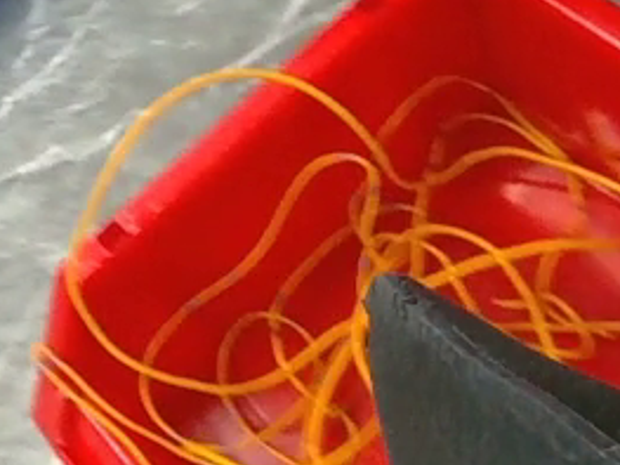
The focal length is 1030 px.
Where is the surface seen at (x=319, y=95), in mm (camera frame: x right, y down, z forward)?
(1, -32, 243)

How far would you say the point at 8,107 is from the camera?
38.1 centimetres

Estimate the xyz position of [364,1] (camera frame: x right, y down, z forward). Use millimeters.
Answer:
(13, -60, 268)

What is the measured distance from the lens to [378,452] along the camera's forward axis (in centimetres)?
28.8

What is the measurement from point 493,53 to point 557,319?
74 millimetres

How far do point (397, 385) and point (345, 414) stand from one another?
0.157 m

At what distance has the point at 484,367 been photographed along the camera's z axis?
0.365 feet

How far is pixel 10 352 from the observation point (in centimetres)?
33.9

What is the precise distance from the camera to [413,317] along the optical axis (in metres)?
0.133

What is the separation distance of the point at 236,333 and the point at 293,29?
0.377 feet

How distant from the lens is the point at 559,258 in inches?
11.97

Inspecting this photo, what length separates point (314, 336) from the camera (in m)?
0.314

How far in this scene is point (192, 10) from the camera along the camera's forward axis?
0.377 m

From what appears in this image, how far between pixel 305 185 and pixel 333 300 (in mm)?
45

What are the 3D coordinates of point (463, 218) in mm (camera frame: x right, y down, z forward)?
(43, -5, 316)

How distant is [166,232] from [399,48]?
79 mm

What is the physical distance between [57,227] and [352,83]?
0.134m

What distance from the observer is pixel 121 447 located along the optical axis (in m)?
0.267
